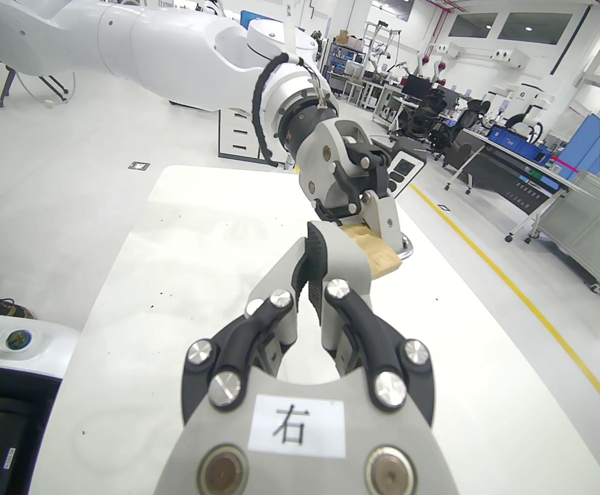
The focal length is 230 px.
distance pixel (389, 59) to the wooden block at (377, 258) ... 671.3 cm
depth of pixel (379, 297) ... 35.9 cm
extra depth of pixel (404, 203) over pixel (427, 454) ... 225.5 cm
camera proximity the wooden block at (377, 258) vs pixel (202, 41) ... The wooden block at (377, 258)
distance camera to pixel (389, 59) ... 503.8 cm
